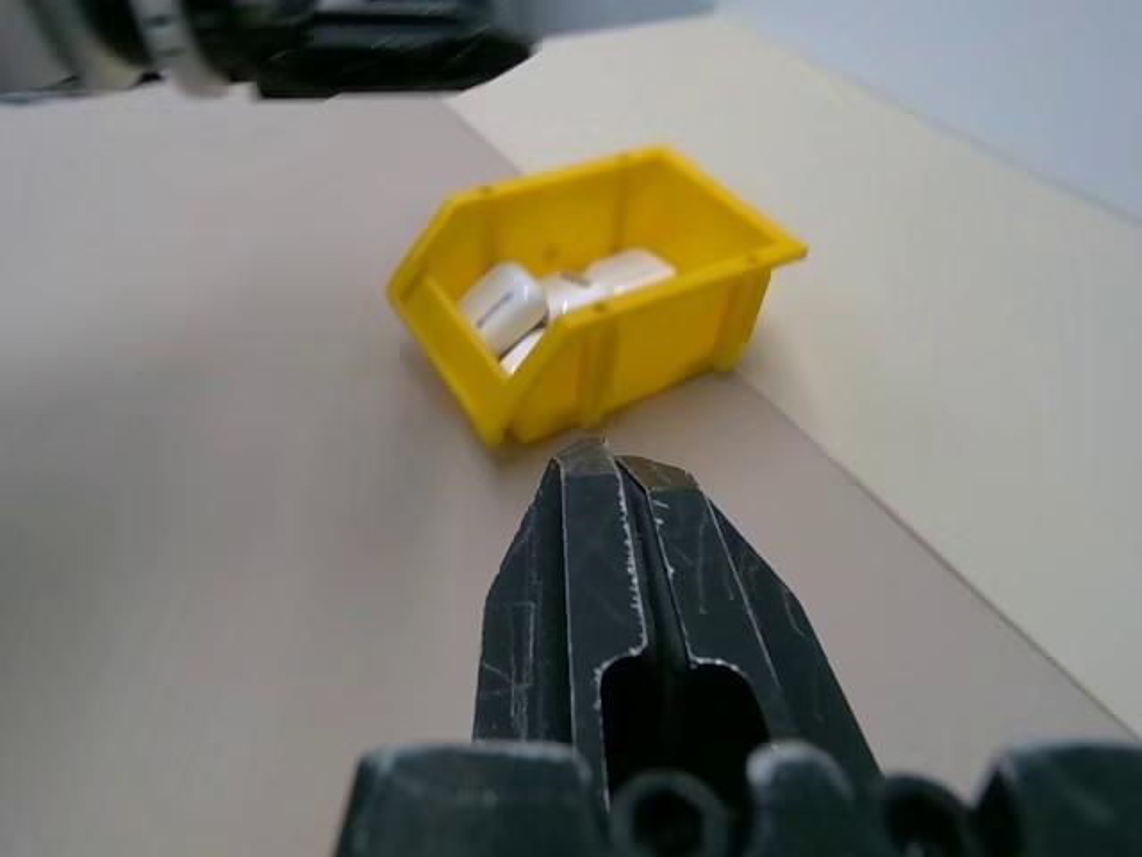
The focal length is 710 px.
- What size is the yellow bin located at (612,352) along its longest edge (centimeters)? Roughly is fine. Just the number.
= 18
- What is the distance between the camera and the yellow bin located at (612,352) (centimeters)? Roughly is fine. Just the number.
= 31
- check: width of the yellow bin located at (612,352) < 8 centimetres? (yes/no)
= no
